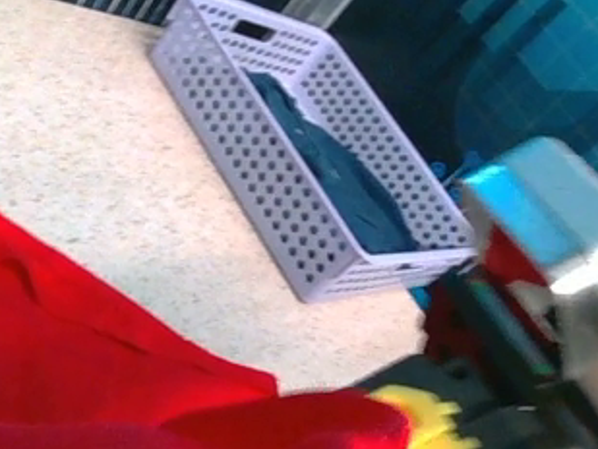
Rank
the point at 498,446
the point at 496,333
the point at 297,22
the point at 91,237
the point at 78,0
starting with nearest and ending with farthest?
the point at 498,446 < the point at 496,333 < the point at 91,237 < the point at 78,0 < the point at 297,22

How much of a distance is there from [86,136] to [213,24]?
23.0 centimetres

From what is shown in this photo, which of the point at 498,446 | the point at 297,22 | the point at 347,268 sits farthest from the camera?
the point at 297,22

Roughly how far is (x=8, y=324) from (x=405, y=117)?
1.863 ft

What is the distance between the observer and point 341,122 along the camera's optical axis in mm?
915

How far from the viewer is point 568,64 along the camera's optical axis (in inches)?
30.35

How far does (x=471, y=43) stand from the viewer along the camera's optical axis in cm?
83.4

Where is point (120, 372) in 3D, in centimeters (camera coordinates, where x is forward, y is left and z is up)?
(46.7, 11.2, -9.3)

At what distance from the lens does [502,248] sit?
6.69 inches

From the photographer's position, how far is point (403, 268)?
710mm

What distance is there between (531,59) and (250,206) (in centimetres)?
33.7

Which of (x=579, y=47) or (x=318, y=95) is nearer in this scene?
(x=579, y=47)

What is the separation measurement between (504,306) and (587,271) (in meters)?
0.070

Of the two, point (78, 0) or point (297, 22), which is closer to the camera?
point (78, 0)

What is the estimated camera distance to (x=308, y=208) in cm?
65.2

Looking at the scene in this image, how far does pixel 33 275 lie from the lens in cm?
46.6

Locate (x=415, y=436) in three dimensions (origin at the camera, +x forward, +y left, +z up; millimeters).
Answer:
(183, -29, -53)

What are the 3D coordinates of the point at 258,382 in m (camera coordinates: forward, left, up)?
(0.542, 0.030, -0.115)

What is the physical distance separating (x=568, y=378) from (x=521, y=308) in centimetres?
2.4

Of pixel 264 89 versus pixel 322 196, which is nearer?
pixel 322 196

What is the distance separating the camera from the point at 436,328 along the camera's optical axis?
9.00 inches

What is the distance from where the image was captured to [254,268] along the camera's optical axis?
657 mm

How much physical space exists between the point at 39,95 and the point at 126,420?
0.300 meters
